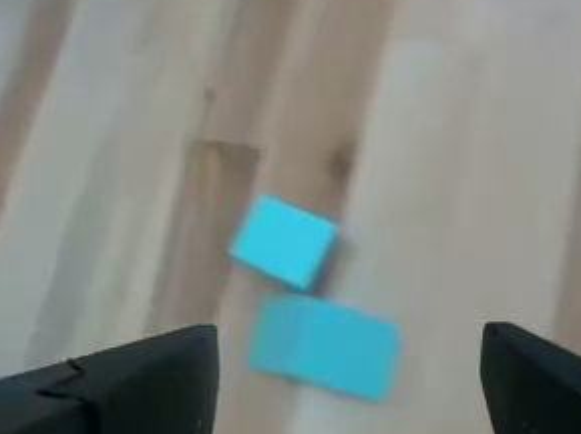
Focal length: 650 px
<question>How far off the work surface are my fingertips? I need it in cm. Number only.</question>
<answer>14.8</answer>
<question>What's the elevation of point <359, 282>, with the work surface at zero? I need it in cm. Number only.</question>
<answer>0.0</answer>
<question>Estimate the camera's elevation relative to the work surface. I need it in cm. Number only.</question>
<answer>25.6</answer>
